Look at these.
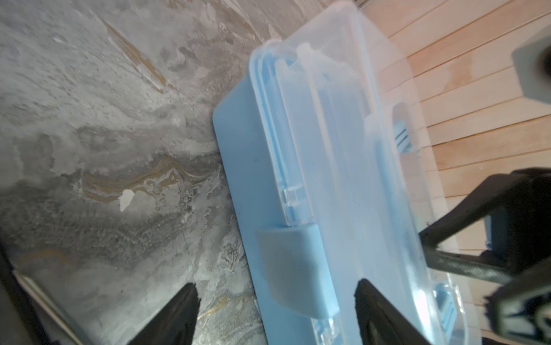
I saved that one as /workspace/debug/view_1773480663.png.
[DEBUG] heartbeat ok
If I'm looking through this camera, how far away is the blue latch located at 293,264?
Roughly 11.8 centimetres
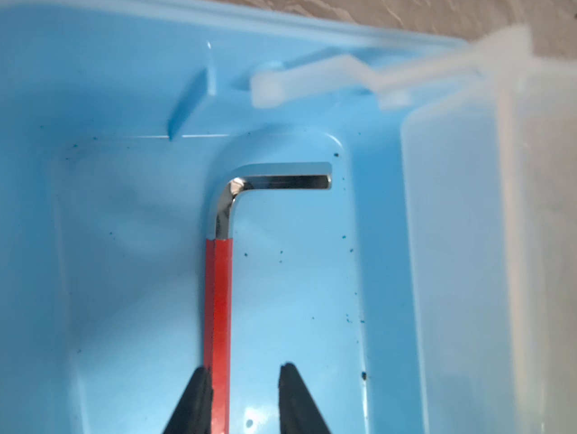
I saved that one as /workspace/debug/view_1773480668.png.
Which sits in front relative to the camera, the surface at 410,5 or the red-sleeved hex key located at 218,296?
The red-sleeved hex key located at 218,296
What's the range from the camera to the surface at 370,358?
Roughly 17.3 centimetres
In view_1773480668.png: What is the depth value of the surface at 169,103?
Roughly 9.1 centimetres
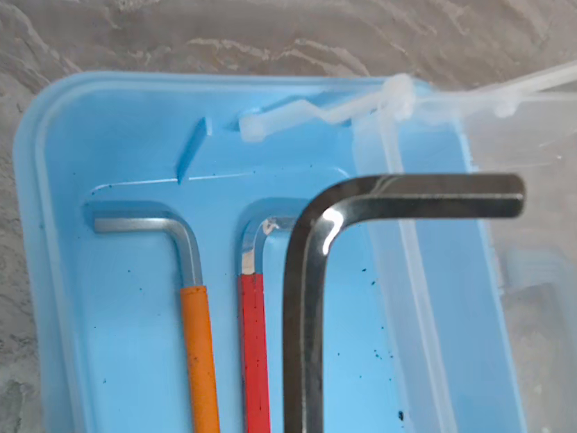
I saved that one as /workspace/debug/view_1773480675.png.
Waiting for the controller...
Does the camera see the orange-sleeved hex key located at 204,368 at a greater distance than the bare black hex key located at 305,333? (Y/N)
Y
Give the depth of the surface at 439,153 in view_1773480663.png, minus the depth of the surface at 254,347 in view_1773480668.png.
42.8 centimetres
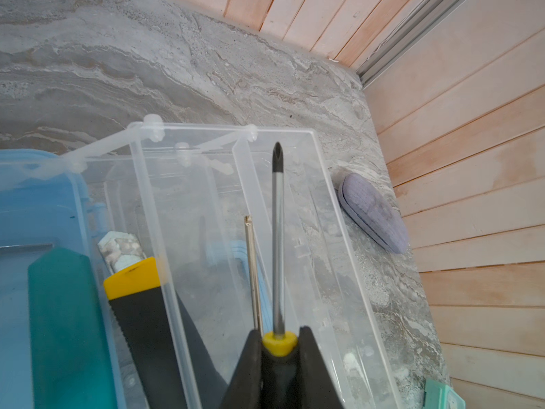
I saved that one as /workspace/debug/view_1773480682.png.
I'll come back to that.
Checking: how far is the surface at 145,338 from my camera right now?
Roughly 12.5 centimetres
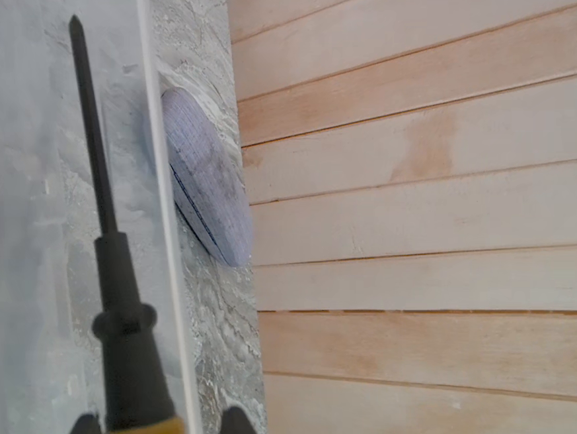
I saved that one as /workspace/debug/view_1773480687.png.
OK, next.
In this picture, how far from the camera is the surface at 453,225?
Roughly 49.4 centimetres
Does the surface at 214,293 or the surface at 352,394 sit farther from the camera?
The surface at 352,394
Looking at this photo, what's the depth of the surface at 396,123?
Roughly 50.7 centimetres
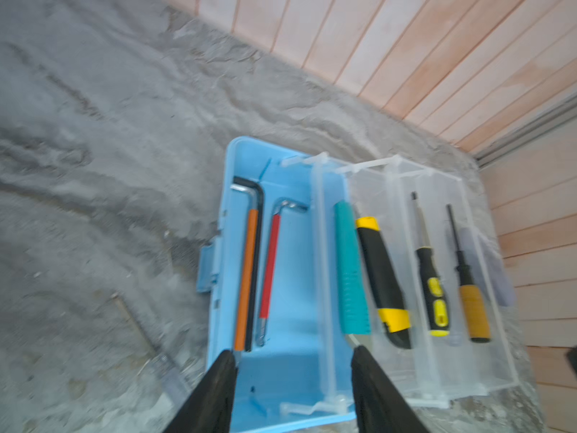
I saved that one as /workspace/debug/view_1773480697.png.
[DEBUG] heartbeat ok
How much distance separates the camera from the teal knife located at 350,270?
Roughly 25.7 centimetres
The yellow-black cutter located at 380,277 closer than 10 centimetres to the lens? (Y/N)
N
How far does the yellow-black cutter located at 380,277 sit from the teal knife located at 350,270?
Roughly 3.9 centimetres
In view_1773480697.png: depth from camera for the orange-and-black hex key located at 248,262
Roughly 29.6 centimetres
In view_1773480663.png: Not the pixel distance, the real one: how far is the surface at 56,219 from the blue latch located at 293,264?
Roughly 12.8 centimetres
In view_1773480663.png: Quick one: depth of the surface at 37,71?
Roughly 11.3 centimetres
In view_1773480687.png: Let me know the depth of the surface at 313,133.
Roughly 53.3 centimetres
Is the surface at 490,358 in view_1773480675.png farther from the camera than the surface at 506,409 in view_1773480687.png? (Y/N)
N
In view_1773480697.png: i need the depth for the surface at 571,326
Roughly 46.9 centimetres
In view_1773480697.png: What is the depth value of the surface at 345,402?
Roughly 20.1 centimetres
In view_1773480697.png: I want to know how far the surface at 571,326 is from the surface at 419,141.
Roughly 46.0 centimetres
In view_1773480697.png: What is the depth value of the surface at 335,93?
Roughly 49.9 centimetres
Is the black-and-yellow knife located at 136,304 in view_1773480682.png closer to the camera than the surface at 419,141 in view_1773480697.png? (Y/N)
Y
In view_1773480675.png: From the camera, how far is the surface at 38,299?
Roughly 12.1 centimetres
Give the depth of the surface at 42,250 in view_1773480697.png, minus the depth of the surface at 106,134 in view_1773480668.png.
12.8 centimetres
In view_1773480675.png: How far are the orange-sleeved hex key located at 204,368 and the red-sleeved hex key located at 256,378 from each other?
Roughly 2.4 centimetres
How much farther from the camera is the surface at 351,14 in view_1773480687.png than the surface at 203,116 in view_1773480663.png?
33.9 centimetres
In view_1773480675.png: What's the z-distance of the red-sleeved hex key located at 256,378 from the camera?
Roughly 19.9 centimetres
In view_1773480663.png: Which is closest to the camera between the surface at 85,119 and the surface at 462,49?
The surface at 85,119
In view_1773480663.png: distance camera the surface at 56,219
Roughly 10.7 centimetres
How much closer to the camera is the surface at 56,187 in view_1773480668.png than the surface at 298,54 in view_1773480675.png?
15.7 centimetres
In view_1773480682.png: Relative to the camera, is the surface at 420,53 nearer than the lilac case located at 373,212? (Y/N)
N
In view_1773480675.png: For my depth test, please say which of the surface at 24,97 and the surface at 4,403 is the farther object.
The surface at 24,97
